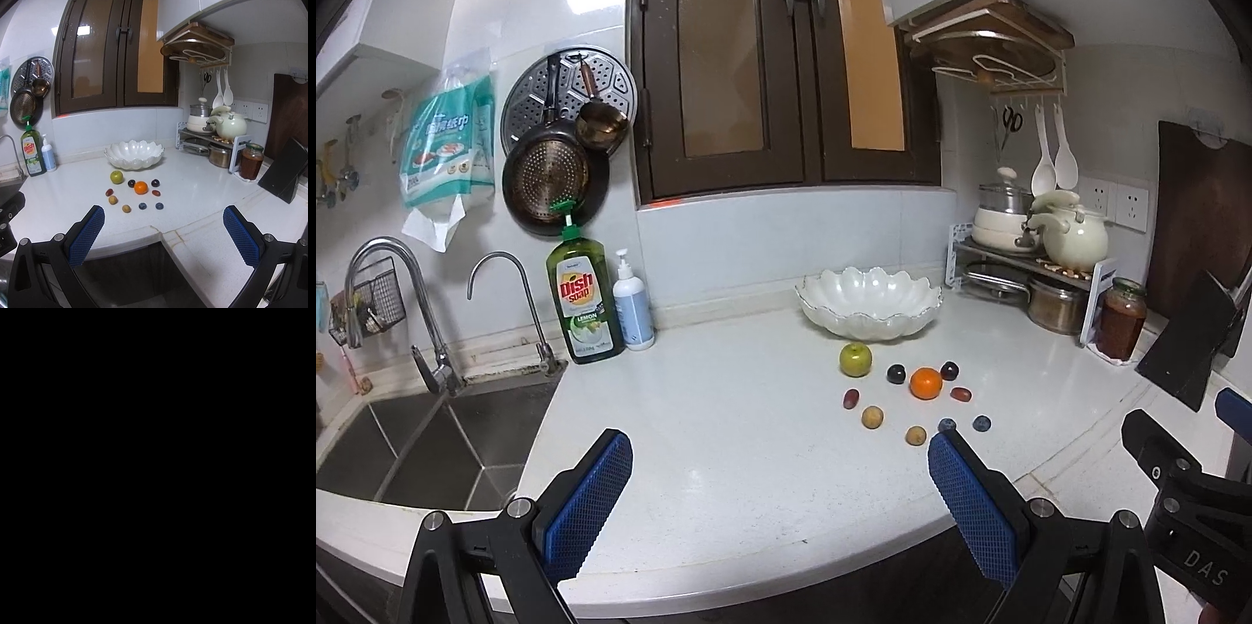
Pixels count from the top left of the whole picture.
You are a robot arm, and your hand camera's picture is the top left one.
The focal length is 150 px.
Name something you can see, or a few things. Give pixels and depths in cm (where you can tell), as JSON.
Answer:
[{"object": "white counter", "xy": [185, 189], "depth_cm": 48.6}, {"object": "empty white scalloped bowl", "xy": [135, 154], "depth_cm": 78.2}, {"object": "green apple", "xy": [116, 177], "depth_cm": 50.7}, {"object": "pot rack", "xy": [211, 139], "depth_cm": 64.9}, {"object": "knife block", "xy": [290, 171]}, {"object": "jar", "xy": [251, 161], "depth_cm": 49.4}]

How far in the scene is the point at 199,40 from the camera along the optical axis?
0.44 m

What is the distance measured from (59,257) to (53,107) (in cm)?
83.8

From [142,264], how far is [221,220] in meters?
0.26

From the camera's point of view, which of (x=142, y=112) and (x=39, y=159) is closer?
(x=39, y=159)

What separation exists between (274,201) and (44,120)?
109.7 centimetres

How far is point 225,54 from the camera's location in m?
0.53

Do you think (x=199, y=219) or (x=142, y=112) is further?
(x=142, y=112)

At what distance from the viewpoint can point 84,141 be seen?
72.8 centimetres

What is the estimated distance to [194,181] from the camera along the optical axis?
53.5cm

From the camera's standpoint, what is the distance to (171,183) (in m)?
0.52

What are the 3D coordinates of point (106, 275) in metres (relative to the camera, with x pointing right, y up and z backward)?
(-0.152, -0.360, -0.307)

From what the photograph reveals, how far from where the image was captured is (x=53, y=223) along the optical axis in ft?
1.01

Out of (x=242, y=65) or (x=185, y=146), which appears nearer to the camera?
(x=242, y=65)

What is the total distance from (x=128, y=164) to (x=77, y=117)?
1.276ft

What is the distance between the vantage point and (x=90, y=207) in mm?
395

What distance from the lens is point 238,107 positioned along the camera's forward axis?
0.66 metres

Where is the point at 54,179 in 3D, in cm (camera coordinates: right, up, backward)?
(-44.9, -10.5, -53.9)
